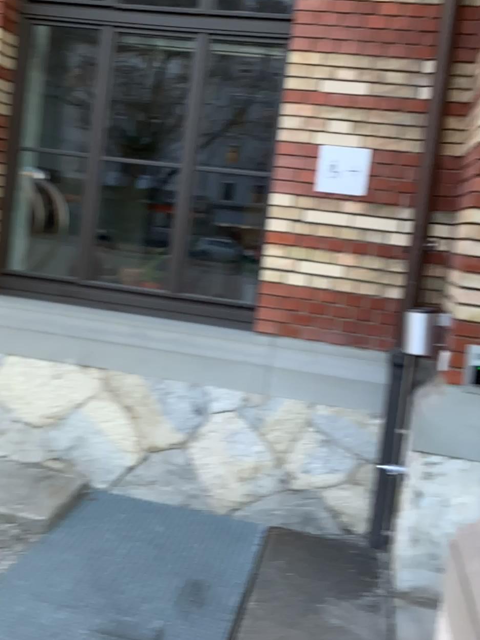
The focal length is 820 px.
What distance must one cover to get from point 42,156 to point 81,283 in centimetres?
80

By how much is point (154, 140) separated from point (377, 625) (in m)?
2.86

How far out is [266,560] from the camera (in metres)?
4.02

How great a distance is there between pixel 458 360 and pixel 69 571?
1954 mm

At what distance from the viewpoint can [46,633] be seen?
10.3 feet

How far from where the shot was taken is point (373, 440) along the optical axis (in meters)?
4.45

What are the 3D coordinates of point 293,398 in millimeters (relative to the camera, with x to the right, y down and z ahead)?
(283, 418, 4488)

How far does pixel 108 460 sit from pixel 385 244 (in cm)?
194

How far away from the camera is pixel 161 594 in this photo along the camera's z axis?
3.58 metres

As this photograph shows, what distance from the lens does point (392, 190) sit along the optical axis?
14.1 ft

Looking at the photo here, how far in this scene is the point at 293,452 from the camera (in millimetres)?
4517

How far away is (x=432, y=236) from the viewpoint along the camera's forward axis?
156 inches

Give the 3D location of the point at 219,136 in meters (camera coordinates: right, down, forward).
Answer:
(-0.12, -1.08, 4.80)

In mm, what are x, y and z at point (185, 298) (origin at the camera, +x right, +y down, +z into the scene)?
(-326, -129, 4907)

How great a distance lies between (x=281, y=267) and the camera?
452 centimetres

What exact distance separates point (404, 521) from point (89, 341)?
1.95 metres

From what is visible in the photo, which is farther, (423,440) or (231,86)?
(231,86)

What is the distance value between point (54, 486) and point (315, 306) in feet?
5.59

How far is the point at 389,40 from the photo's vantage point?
429 cm
